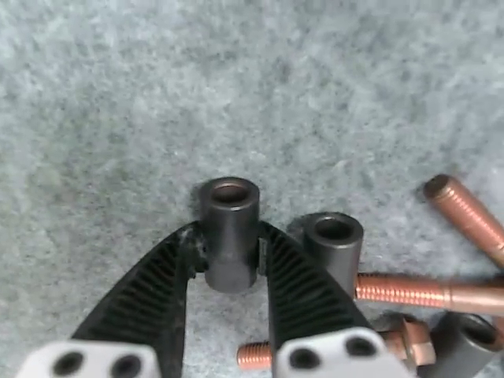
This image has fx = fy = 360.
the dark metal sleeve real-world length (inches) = 1.5
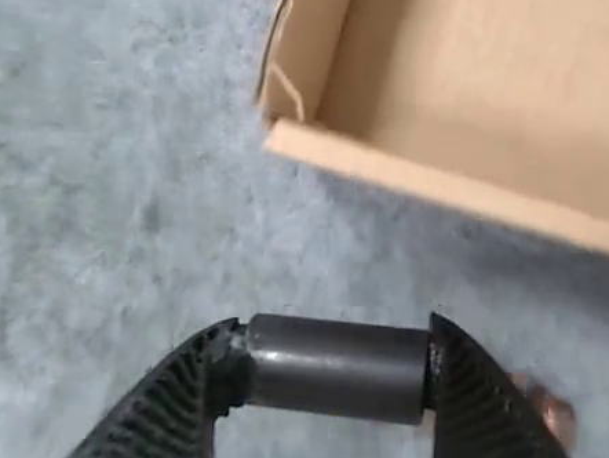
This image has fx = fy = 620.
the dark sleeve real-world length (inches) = 1.2
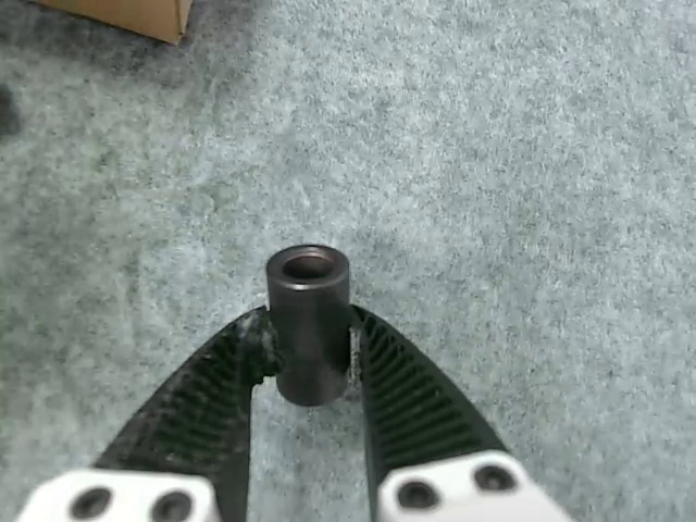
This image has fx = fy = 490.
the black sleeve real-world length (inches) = 1.7
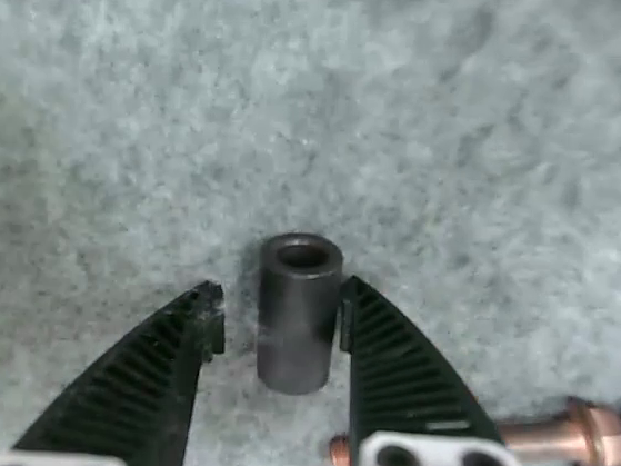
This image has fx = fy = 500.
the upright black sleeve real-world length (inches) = 1.5
